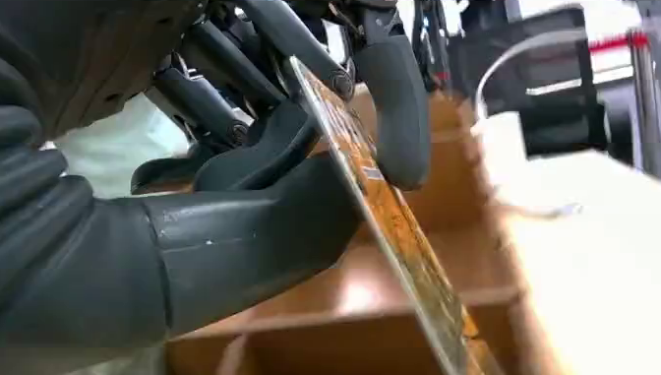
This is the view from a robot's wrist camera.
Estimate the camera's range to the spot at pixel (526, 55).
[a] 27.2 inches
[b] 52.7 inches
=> b
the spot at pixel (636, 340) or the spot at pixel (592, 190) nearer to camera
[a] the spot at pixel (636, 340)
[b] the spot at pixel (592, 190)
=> a
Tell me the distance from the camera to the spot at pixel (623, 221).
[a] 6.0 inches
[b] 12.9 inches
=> b
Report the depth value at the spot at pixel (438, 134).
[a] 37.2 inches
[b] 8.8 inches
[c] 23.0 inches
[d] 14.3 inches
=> b
